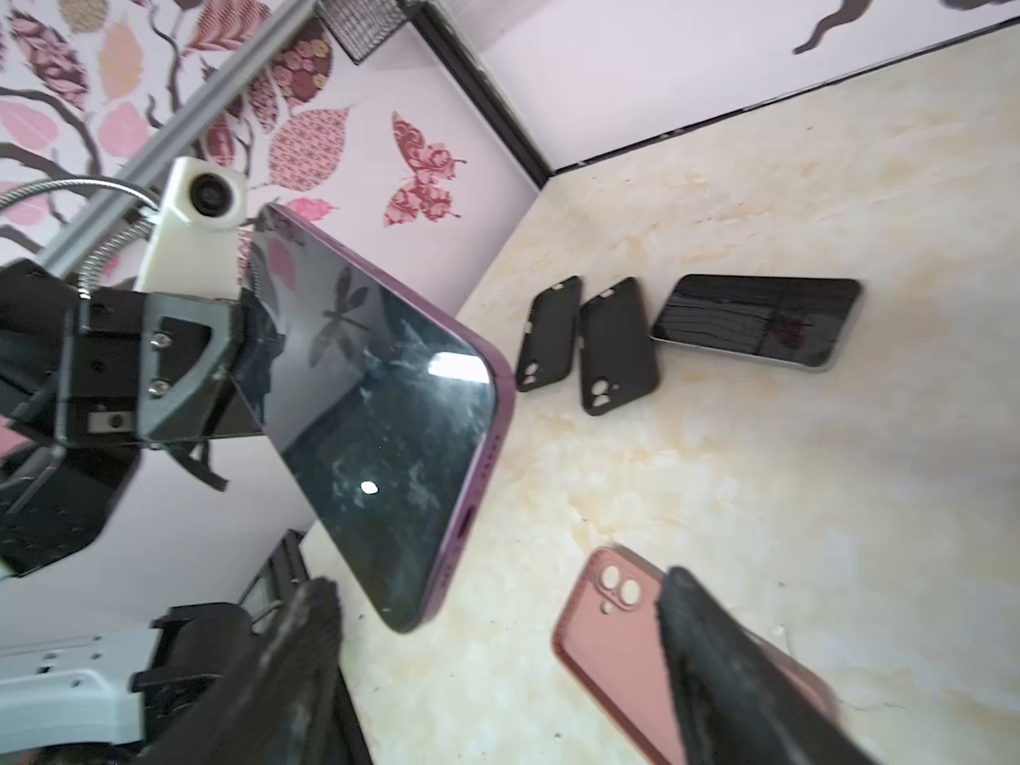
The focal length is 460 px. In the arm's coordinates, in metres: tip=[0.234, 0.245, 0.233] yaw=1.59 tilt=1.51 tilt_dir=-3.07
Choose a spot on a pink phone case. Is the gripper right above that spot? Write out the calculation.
Pink phone case: at (617, 626)
Spot straight below the gripper: below the image
Error right in the image ≈ -0.078 m
Error up in the image ≈ 0.103 m
Image right, in the arm's axes = (cos(yaw), sin(yaw)) = (cos(1.59), sin(1.59)) = (-0.019, 1.000)
Image up, in the arm's axes = (-sin(yaw), cos(yaw)) = (-1.000, -0.019)
Move = error right · image right + error up · image up = -0.078 · (-0.019, 1.000) + 0.103 · (-1.000, -0.019) = (-0.102, -0.080) m
Goal = tip + move = (0.234, 0.245) + (-0.102, -0.080) = (0.132, 0.165) m
Distance to move = √((-0.102)² + (-0.080)²) = 0.130 m
Lined up (within 0.02 m)? 0.130 ≥ 0.02, so no
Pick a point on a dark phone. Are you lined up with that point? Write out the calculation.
Dark phone: at (754, 321)
Spot straight below the gripper: below the image
Error right in the image ≈ 0.095 m
Error up in the image ≈ 0.245 m
Image right, in the arm's axes = (cos(yaw), sin(yaw)) = (cos(1.59), sin(1.59)) = (-0.019, 1.000)
Image up, in the arm's axes = (-sin(yaw), cos(yaw)) = (-1.000, -0.019)
Move = error right · image right + error up · image up = 0.095 · (-0.019, 1.000) + 0.245 · (-1.000, -0.019) = (-0.247, 0.090) m
Goal = tip + move = (0.234, 0.245) + (-0.247, 0.090) = (-0.013, 0.335) m
Distance to move = √((-0.247)² + 0.090²) = 0.263 m
Lined up (within 0.02 m)? 0.263 ≥ 0.02, so no
